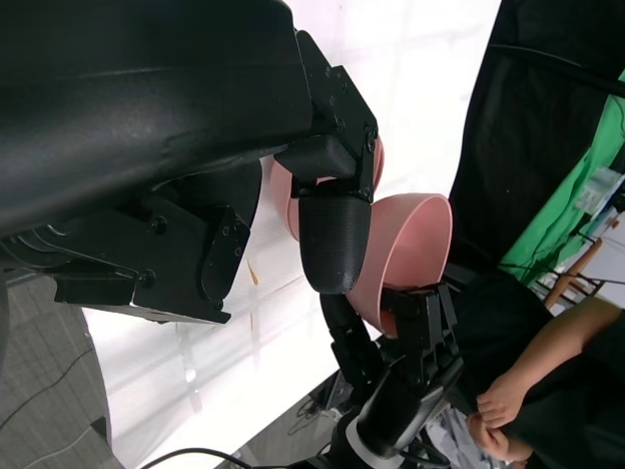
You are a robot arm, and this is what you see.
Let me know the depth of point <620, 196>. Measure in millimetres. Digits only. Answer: 1180
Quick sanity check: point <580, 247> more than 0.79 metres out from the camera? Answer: yes
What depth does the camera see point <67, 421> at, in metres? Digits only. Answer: 1.328
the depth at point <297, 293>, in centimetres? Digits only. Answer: 52.7
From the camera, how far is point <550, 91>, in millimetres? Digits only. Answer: 758
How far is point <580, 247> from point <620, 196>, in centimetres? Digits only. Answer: 25.2
